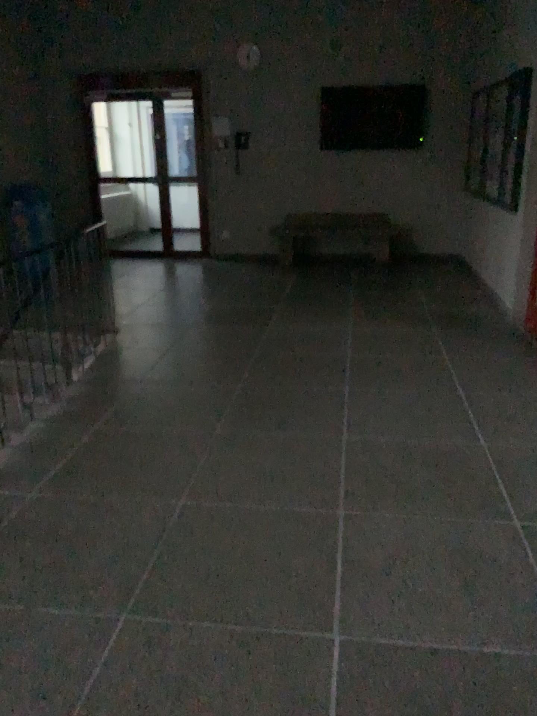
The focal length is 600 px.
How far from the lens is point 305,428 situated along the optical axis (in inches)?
128

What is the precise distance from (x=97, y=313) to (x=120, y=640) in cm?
303

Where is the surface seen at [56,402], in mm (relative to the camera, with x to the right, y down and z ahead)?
(-1283, 319, 3648)

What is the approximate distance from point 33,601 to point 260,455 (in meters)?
1.25

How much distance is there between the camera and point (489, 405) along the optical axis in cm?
343

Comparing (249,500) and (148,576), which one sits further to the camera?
(249,500)

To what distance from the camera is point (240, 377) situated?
3973mm

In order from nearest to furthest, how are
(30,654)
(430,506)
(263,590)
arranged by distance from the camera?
(30,654) < (263,590) < (430,506)

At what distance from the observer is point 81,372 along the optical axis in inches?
160

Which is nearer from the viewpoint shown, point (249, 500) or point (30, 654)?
point (30, 654)

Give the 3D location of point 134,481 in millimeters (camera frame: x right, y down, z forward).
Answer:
(-610, 600, 2756)

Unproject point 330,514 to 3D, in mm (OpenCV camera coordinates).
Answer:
(257, 675, 2467)

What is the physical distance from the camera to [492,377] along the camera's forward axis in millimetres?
3828

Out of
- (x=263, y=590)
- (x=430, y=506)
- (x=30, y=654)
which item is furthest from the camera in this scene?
(x=430, y=506)

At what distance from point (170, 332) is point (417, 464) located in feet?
8.61

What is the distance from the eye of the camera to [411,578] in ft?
6.86

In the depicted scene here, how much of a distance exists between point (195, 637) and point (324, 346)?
2.88 meters

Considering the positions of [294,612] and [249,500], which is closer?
[294,612]

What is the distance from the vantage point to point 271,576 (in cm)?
212

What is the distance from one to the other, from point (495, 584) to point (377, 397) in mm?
1632

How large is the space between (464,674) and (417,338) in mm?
3157

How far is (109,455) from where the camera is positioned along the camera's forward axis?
118 inches

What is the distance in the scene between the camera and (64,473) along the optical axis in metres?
2.83
